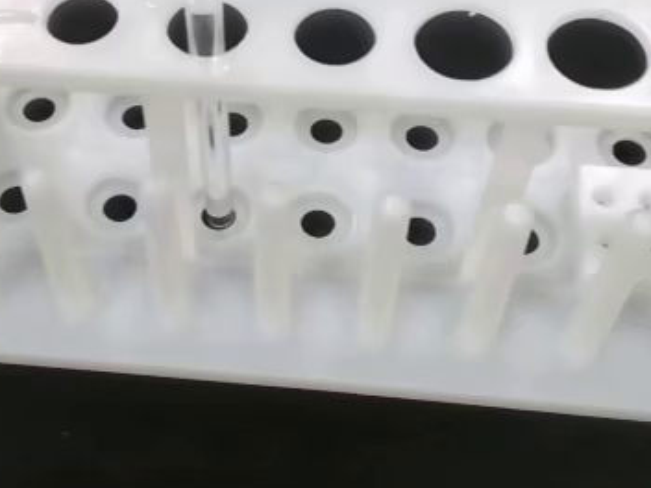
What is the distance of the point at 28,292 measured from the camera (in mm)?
304

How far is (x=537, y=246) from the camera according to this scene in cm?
32.4

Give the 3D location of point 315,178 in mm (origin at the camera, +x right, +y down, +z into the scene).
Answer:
(-3, -19, 329)

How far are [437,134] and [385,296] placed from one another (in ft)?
0.251

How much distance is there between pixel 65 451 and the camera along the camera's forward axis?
0.290 meters

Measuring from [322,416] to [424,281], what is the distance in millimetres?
46

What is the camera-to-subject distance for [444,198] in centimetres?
32.8

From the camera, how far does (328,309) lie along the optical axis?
0.306 m

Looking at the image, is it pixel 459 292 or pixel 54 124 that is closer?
pixel 459 292

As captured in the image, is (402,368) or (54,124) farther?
(54,124)

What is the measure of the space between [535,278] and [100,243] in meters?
0.120

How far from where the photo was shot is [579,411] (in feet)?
0.988

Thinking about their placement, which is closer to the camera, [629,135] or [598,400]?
[598,400]

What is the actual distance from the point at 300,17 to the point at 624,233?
0.293ft

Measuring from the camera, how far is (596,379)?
11.84 inches

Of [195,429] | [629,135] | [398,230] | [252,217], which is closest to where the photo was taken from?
[398,230]

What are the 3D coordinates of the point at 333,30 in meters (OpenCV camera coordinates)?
(0.002, -0.050, 0.261)

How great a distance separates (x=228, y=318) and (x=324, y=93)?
0.279 ft

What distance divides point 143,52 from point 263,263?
0.062 metres

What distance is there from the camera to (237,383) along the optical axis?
30.1cm

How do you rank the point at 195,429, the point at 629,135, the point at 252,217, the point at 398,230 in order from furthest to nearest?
the point at 629,135
the point at 252,217
the point at 195,429
the point at 398,230

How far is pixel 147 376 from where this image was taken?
0.301 meters

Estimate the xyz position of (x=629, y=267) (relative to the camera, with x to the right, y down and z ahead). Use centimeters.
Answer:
(7.0, 0.5, 27.0)
